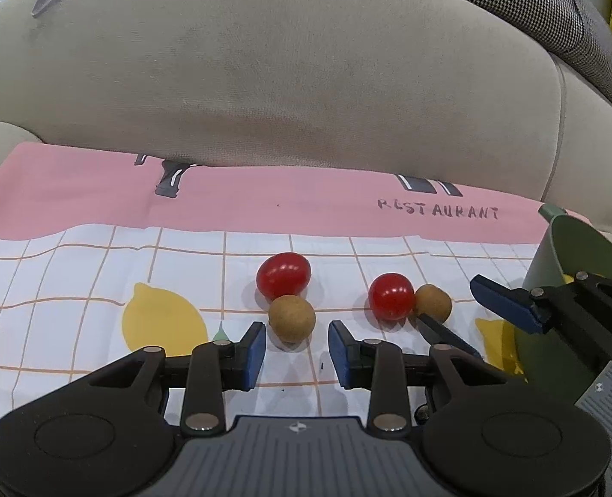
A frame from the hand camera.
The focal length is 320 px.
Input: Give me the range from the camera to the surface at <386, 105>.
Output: 33.3 cm
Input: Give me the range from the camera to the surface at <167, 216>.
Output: 23.2 cm
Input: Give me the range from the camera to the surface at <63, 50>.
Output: 23.8 cm
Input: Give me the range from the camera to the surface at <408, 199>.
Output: 32.0 cm
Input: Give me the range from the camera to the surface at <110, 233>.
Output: 20.7 cm
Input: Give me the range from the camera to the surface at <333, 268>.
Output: 22.8 cm
